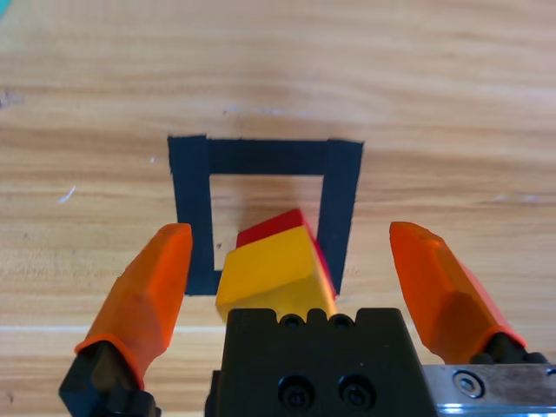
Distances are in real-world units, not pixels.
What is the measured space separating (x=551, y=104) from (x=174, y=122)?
0.196 metres

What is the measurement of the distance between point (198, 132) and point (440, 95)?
4.91 inches

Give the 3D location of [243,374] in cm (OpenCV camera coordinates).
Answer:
(-0.7, 3.3, 7.0)

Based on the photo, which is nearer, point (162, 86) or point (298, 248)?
point (298, 248)

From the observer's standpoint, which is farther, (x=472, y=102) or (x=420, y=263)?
(x=472, y=102)

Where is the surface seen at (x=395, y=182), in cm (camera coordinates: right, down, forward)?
(6.6, -1.9, 19.2)

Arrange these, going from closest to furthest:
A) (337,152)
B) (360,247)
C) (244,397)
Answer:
1. (244,397)
2. (337,152)
3. (360,247)

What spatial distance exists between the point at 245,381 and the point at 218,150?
13.2 cm

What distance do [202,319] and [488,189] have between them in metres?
0.196

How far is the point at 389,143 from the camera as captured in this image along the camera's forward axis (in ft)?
0.596

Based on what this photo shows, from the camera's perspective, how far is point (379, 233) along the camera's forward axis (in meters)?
0.206

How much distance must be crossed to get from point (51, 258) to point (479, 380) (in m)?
0.222

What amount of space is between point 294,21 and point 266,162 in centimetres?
6.8

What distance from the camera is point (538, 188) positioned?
19.7 centimetres

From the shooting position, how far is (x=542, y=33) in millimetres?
161

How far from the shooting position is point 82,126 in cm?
17.1

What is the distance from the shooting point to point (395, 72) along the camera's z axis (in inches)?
6.52

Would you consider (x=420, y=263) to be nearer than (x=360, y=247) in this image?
Yes

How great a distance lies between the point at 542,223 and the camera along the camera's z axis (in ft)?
0.683

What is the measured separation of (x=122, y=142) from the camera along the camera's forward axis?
0.175m

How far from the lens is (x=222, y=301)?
0.426ft

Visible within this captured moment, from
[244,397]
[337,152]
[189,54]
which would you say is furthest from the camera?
[337,152]

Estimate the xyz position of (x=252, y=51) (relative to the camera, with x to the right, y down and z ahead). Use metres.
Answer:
(-0.012, -0.077, 0.159)
